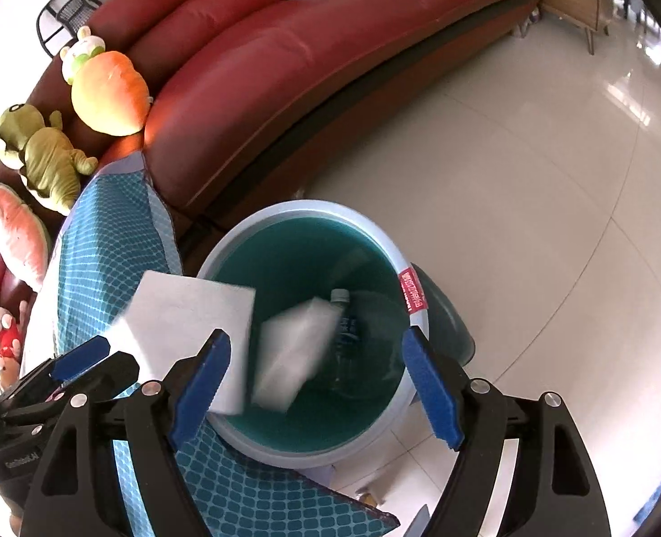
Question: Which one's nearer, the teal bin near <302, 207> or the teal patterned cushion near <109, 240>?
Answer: teal bin

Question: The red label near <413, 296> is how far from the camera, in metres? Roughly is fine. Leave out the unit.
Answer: 0.18

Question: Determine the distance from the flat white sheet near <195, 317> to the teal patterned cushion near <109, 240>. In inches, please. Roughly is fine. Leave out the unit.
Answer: 8

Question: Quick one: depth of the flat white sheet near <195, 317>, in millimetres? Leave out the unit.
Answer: 241

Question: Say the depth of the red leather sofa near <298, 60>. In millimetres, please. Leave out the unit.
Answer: 402

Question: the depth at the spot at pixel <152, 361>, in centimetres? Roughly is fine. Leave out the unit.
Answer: 20

